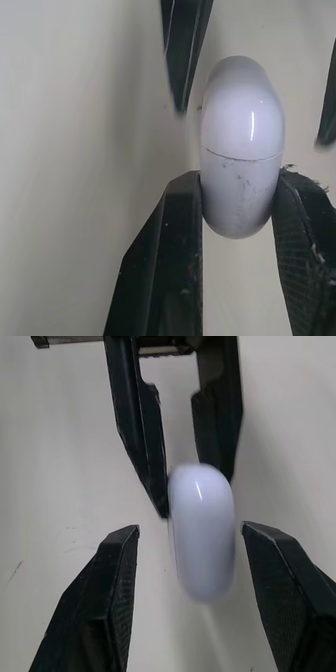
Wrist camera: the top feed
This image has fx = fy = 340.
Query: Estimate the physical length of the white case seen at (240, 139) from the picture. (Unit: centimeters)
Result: roughly 4.8 centimeters
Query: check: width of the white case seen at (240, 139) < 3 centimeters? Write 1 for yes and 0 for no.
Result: 1
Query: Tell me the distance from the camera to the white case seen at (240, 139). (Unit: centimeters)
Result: roughly 7.4 centimeters
